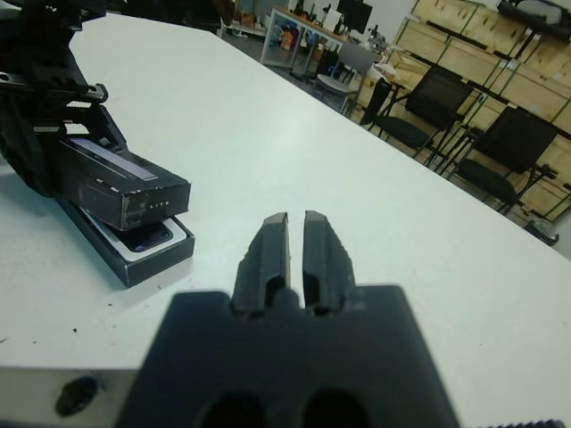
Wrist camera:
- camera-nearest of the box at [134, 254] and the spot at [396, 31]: box at [134, 254]
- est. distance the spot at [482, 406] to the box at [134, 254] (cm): 27.2
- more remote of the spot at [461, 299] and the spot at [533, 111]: spot at [533, 111]
